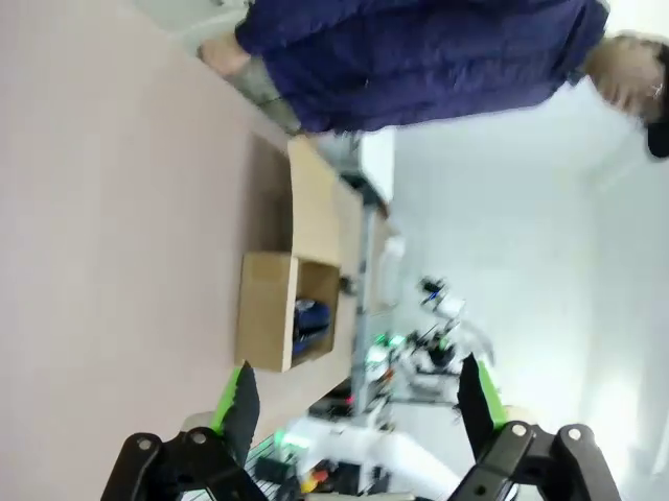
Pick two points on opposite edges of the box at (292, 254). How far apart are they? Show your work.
Physical span ≈ 38.0 cm
Opposite edges: (283, 370), (302, 137)
Span in the image = sqrt((302 - 283)^2 + (370 - 137)^2) = 234 px
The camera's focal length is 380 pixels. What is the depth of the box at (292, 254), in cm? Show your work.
Depth = focal length * physical span / span in the image = 380 * 38.0 / 234 = 61.7 cm
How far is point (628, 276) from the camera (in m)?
2.183
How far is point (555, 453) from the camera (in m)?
0.087
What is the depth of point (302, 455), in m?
1.025
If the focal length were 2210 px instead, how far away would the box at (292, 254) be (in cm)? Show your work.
Depth = focal length * physical span / span in the image = 2210 * 38.0 / 234 = 358.9 cm
